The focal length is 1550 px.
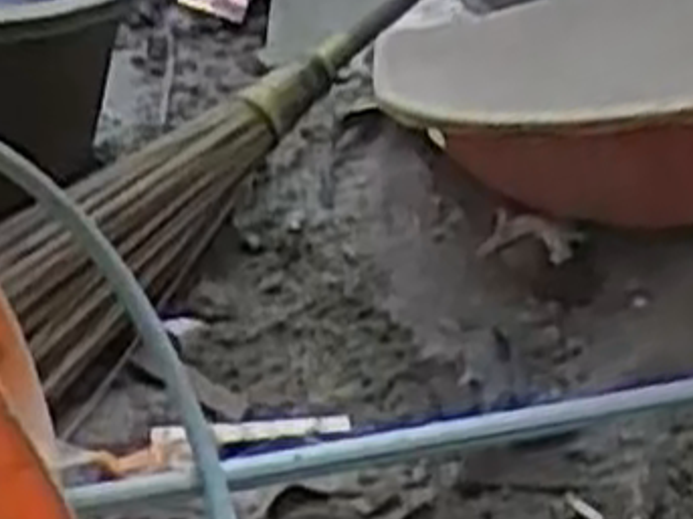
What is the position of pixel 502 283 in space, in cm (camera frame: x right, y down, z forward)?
(12.9, 2.0, 128.4)

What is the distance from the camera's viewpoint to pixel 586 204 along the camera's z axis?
1.23 m

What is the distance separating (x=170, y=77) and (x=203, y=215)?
610 mm

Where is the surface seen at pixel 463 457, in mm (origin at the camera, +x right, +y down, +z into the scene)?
(85, 144, 1118)

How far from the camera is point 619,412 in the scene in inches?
45.01

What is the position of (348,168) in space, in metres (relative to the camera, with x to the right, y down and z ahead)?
(0.002, -0.078, 1.335)

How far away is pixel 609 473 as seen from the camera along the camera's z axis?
110.6 cm

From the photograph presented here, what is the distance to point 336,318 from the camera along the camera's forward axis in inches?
49.41

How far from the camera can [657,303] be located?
123.7 centimetres

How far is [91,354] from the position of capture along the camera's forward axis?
1.21m

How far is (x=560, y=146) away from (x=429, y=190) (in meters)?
0.14

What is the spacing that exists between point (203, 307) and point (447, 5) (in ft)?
1.89

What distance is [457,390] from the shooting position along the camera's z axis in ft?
3.97

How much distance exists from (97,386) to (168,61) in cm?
78.7

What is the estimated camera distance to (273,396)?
4.011 feet

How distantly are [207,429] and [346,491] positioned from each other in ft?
0.47

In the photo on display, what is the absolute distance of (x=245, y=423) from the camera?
1195 mm

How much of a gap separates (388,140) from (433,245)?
0.329 ft
